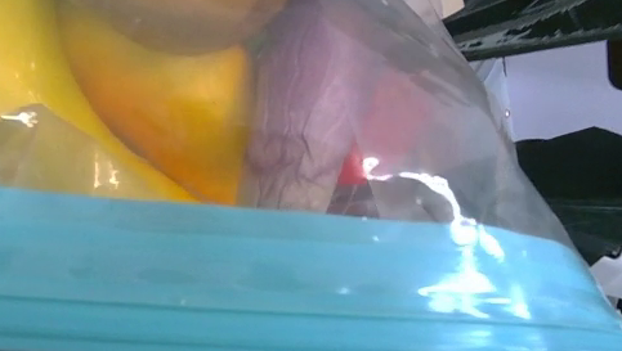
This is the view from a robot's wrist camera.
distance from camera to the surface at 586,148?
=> From the viewpoint of this photo, the surface at 586,148 is 0.18 m away.
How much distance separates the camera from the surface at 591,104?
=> The camera's distance to the surface at 591,104 comes out to 0.62 m.
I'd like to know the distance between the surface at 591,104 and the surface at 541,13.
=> The estimated distance from the surface at 541,13 to the surface at 591,104 is 0.54 m.
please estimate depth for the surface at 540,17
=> Looking through the camera, the surface at 540,17 is about 0.14 m away.
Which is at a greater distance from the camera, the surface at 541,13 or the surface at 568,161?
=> For the surface at 541,13 versus the surface at 568,161, the deeper object is the surface at 568,161.
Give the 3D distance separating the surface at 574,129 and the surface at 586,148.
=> Taking depth into account, the surface at 574,129 and the surface at 586,148 are 0.52 m apart.
